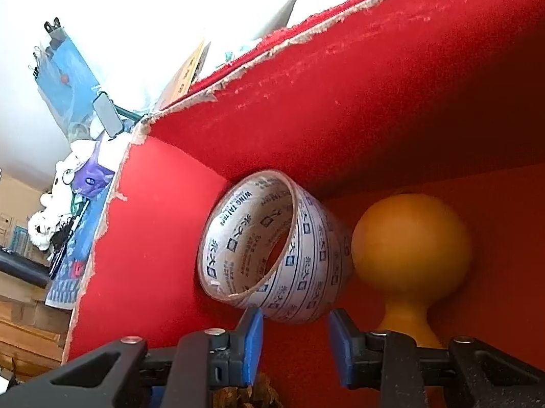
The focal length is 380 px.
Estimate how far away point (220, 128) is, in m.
0.21
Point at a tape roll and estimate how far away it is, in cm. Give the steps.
Pixel: (267, 207)
Edges: (214, 208), (332, 302)
Size in pixels = √((332 - 214)² + (302 - 208)²) = 151 px
Physical size ≈ 9.6 cm
Depth = focal length × physical size / size in pixels = 380 × 9.6 / 151 = 24.2 cm
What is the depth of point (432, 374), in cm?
8.5
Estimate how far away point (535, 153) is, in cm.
16.9
